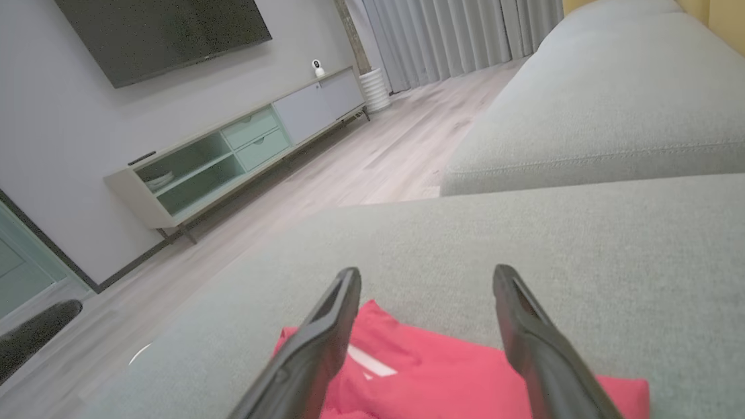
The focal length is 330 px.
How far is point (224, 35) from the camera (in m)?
2.260
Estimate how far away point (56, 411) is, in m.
1.102
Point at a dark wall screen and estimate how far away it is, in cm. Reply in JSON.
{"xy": [160, 22], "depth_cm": 194.0}
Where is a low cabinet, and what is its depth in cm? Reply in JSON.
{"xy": [247, 149], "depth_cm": 216.0}
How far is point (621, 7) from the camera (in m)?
1.523
